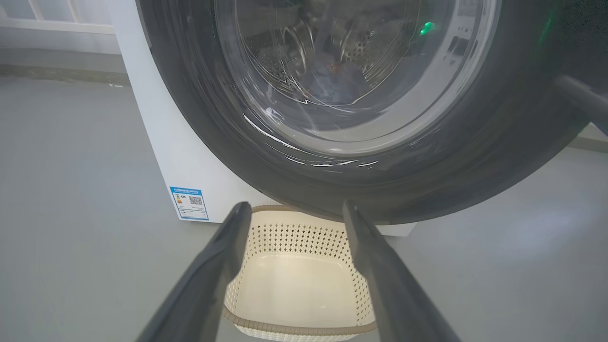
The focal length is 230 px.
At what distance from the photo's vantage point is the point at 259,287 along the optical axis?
0.469 meters

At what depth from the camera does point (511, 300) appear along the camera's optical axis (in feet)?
1.641

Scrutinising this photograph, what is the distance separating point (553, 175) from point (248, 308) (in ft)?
4.376

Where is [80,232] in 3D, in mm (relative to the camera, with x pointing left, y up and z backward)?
(504, -149, -496)

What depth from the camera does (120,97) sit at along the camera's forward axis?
0.898 m

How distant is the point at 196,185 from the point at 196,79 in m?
0.234

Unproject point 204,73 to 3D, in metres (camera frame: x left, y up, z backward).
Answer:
(0.133, 0.124, -0.306)

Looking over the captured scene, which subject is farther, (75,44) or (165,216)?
(75,44)

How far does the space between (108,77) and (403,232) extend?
1.241 m

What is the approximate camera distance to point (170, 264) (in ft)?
1.559

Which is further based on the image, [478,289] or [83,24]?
[83,24]

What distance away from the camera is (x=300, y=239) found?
0.509m

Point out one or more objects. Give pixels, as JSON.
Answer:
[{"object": "clothes", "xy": [332, 80]}]

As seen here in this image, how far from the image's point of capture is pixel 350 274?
1.648ft

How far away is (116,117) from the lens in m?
0.801

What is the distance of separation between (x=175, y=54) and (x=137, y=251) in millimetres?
431

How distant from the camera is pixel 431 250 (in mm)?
586
